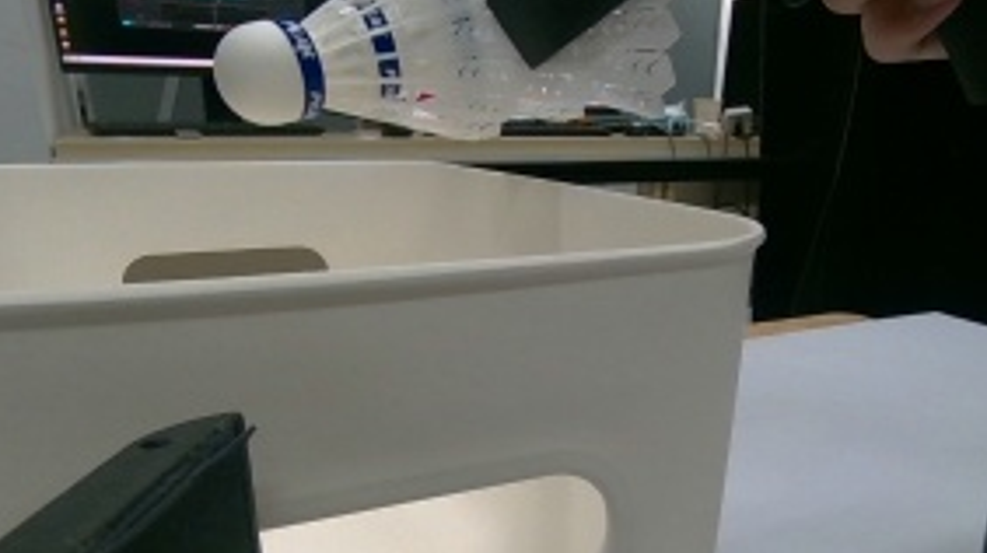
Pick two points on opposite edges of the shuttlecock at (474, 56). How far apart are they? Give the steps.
Actual span ~ 12.7 cm
Endpoints: (215, 56), (666, 56)
Apparent span = 666 - 215 = 451 px
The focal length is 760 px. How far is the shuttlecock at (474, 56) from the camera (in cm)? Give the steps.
Distance from the camera = focal length * actual span / apparent span = 760 * 12.7 / 451 = 21.4 cm
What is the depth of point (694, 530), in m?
0.155
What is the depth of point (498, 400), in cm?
11.9
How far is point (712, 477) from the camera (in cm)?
15.5
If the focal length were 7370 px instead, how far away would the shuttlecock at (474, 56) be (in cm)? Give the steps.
Distance from the camera = focal length * actual span / apparent span = 7370 * 12.7 / 451 = 207.5 cm
